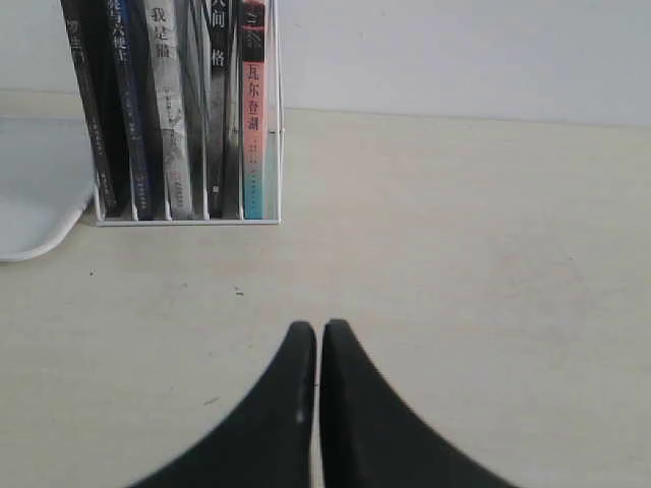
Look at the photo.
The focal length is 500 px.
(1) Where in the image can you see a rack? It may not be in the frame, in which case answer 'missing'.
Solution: (187, 220)
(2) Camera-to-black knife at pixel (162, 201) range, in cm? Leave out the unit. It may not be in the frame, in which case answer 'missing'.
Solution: missing
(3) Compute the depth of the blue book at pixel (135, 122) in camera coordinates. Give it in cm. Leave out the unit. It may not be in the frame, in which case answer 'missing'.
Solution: 40.0
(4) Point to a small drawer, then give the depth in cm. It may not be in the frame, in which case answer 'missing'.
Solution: missing
